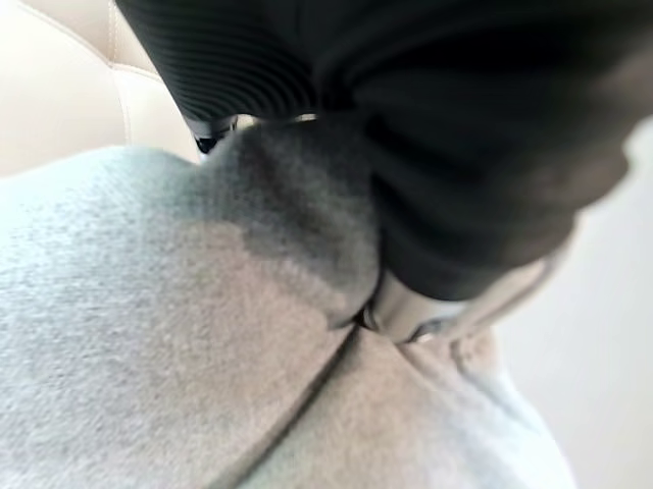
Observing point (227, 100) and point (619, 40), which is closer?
point (619, 40)

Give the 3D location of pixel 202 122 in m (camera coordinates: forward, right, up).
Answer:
(0.099, -0.040, 0.043)

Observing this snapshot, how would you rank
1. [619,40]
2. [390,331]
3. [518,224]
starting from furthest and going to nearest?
[390,331], [518,224], [619,40]

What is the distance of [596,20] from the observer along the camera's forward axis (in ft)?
0.132

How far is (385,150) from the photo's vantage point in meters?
0.065

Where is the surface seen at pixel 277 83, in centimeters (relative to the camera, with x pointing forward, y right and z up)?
(7.6, -1.3, 4.3)

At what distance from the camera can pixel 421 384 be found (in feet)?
0.288

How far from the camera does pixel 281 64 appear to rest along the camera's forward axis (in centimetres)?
7.0

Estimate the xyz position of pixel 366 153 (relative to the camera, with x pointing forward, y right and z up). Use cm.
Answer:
(6.9, 0.7, 2.4)

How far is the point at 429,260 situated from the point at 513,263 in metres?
0.018

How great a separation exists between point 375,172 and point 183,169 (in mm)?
52

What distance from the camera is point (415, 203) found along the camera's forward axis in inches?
2.69

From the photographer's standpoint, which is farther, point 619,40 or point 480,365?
point 480,365

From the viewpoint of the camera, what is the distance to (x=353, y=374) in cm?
8.3

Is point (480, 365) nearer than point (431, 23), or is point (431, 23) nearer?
point (431, 23)

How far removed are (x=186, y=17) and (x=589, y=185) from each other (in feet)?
0.275

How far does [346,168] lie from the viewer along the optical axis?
0.260 ft

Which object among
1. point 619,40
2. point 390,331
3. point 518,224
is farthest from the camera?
point 390,331

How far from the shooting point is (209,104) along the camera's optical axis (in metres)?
0.089

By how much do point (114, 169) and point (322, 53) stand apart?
0.062 m

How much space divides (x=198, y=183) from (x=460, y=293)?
7.3 cm

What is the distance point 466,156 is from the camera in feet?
0.189

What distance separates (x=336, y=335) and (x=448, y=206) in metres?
0.042
